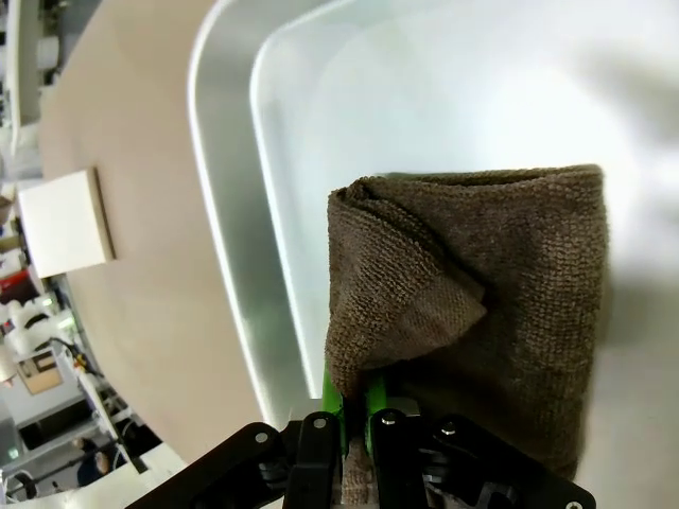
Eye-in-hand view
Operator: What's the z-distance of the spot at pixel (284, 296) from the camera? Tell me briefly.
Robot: The range from the camera to the spot at pixel (284, 296) is 18.5 cm.
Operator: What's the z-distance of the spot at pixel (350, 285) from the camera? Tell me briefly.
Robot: The range from the camera to the spot at pixel (350, 285) is 11.8 cm.
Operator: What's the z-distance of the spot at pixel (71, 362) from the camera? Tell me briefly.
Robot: The range from the camera to the spot at pixel (71, 362) is 205.8 cm.
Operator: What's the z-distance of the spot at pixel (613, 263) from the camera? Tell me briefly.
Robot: The range from the camera to the spot at pixel (613, 263) is 9.1 cm.
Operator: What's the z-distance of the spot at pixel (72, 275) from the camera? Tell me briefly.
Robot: The range from the camera to the spot at pixel (72, 275) is 63.8 cm.
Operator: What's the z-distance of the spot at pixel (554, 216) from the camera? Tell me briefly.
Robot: The range from the camera to the spot at pixel (554, 216) is 8.9 cm.
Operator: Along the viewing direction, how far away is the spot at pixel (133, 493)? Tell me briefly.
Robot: In this image, the depth of the spot at pixel (133, 493) is roughly 59.2 cm.
